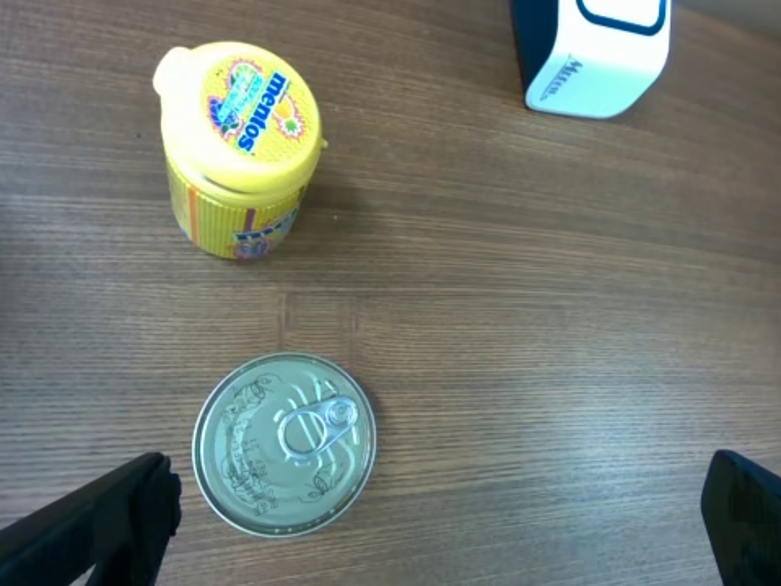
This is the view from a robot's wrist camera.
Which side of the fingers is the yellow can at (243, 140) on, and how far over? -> 66 millimeters to the left
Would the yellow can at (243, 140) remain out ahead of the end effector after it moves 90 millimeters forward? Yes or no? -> yes
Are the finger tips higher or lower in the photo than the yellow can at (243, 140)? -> lower
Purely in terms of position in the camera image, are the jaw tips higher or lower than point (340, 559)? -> higher
